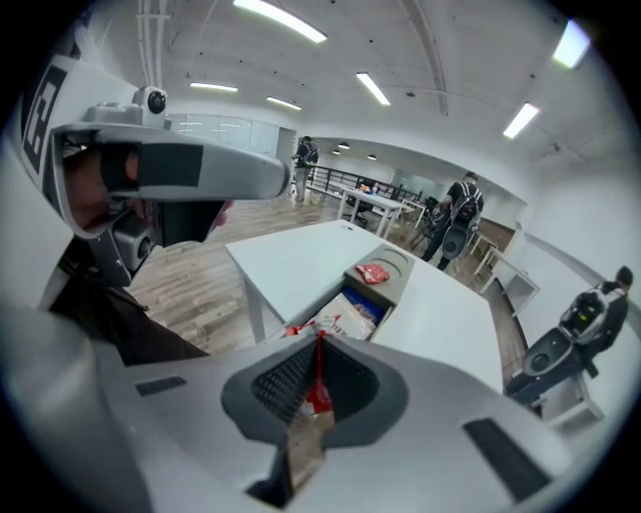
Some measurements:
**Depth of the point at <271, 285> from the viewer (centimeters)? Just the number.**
30.8

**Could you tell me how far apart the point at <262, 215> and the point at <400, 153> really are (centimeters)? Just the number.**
478.0

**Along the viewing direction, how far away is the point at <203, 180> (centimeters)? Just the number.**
5.6

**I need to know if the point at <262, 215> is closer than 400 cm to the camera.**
Yes.

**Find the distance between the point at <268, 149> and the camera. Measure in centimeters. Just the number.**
460.6

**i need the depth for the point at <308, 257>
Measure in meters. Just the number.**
0.428

